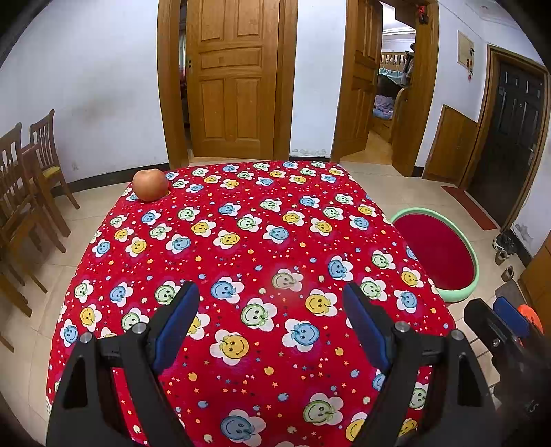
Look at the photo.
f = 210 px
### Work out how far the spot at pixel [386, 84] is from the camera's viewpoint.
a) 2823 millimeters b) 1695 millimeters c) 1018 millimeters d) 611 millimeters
a)

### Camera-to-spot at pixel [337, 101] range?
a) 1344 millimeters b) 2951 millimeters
a)

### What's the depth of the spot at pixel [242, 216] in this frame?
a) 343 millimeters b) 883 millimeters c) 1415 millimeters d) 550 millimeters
a)

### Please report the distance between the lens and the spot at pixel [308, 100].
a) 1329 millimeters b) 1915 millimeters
a)

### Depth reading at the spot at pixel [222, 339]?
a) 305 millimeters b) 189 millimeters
b)

